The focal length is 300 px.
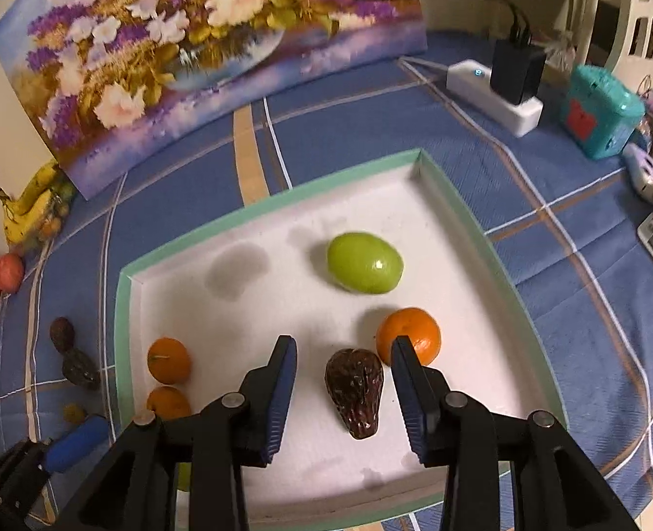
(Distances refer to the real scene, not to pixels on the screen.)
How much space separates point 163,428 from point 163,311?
198 millimetres

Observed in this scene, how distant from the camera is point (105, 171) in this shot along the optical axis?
13.92 inches

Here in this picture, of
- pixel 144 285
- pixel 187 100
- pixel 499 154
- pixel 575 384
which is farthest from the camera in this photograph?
pixel 187 100

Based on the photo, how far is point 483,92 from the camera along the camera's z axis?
9.81 inches

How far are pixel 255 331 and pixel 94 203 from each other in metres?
0.38

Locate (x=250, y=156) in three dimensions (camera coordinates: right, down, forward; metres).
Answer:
(-0.081, -0.113, 0.293)

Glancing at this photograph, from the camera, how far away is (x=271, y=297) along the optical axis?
22.1 centimetres

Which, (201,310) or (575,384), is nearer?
(575,384)

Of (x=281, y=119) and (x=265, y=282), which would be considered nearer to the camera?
(x=265, y=282)

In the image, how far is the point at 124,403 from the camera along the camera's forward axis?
182mm

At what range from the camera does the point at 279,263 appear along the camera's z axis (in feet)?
0.76

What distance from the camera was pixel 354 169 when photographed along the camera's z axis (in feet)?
0.74

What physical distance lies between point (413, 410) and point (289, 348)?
0.05 metres

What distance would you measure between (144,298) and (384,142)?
27.4cm

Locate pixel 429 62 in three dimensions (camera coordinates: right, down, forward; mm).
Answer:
(139, -283, 329)

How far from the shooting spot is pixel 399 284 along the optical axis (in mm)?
204

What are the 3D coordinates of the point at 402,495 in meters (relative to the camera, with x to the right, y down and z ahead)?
(0.045, 0.141, 0.140)

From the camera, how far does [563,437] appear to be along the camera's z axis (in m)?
0.05

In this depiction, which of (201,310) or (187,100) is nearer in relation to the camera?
(201,310)

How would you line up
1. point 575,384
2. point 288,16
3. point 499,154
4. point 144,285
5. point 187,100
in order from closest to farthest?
point 575,384 < point 499,154 < point 144,285 < point 288,16 < point 187,100

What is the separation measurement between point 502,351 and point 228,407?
17.1 centimetres

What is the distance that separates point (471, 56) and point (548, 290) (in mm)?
371

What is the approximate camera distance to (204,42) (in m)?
0.28
